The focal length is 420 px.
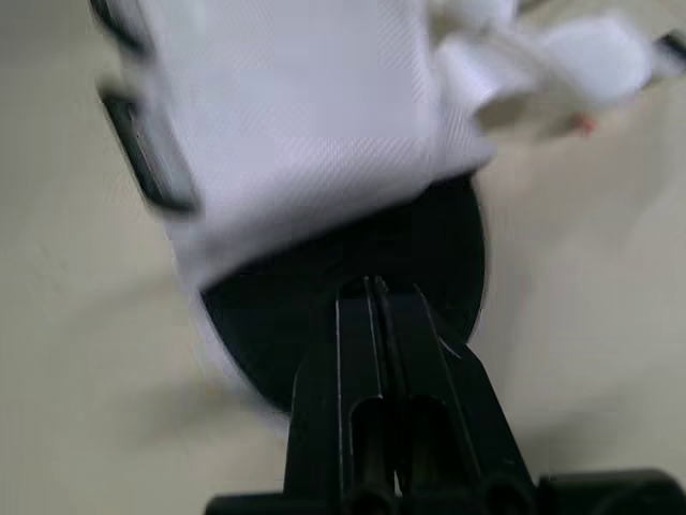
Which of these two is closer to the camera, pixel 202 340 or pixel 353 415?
pixel 353 415

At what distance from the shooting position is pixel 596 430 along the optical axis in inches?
4.66

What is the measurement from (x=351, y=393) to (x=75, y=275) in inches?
4.16

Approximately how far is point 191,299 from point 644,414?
13.4 cm

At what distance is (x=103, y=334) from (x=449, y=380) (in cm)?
10.1

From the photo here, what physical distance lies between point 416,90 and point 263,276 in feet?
0.190

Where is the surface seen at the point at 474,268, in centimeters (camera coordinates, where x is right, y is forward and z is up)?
(3.7, 11.7, -0.3)

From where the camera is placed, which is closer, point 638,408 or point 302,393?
point 302,393

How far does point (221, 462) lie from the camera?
0.106 meters

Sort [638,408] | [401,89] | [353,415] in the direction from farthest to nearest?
[638,408] > [401,89] > [353,415]

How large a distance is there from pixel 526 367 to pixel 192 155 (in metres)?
0.107

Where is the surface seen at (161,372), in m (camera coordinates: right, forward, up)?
(-0.050, 0.115, -0.031)

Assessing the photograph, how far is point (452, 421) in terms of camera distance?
0.190 feet

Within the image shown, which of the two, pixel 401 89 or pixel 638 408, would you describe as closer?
pixel 401 89

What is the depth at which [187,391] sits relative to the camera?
0.369 feet

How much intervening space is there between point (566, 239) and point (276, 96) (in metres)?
0.108

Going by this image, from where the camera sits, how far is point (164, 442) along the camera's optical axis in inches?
4.28

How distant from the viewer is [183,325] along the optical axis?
11.9 cm

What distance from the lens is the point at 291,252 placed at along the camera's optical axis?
10.7 centimetres

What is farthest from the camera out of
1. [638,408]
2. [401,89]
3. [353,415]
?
[638,408]

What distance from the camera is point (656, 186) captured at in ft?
0.518

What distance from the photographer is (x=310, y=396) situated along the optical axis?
64 mm

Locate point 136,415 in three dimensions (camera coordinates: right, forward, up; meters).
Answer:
(-0.055, 0.111, -0.042)
